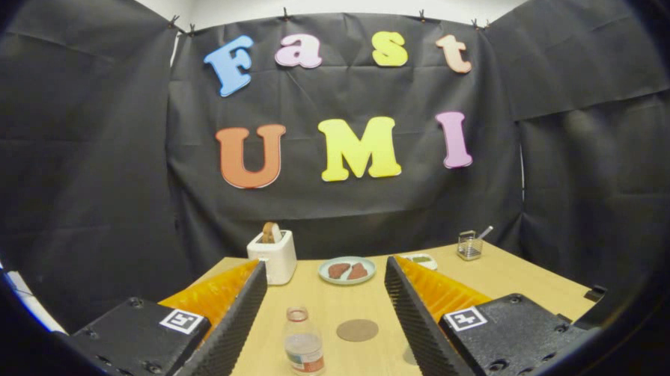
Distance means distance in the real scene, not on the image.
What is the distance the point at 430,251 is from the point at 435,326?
0.965 metres

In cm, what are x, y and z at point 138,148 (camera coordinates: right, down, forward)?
(-82.8, -17.0, 78.1)

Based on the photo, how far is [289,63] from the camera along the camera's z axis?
1017 millimetres

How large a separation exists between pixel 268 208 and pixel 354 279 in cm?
50.3

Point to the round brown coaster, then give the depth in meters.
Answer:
(357,330), 0.484 meters

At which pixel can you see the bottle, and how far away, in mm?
[304, 341], 292 mm

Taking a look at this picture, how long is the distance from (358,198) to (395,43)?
3.052 feet

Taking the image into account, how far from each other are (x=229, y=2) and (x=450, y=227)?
197.8cm

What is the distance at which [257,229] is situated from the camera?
1.014 meters

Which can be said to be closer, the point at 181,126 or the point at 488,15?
the point at 181,126

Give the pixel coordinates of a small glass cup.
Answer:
(469, 245)

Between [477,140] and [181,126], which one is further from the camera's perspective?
[477,140]

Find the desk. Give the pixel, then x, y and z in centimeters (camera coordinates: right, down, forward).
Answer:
(512, 276), at (57.6, 34.8, 58.9)

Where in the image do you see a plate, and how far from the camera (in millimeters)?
(347, 270), 821 millimeters

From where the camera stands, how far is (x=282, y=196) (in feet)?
3.351

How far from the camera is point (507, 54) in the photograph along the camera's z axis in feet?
3.110

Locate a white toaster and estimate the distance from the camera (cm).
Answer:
[273, 255], 72.0 cm

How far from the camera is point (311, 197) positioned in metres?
1.028

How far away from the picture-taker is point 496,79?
1.049 meters

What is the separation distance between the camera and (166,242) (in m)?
0.888

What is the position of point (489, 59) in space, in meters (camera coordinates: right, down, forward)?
(0.943, -0.843, 1.049)

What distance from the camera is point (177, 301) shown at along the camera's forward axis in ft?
0.268
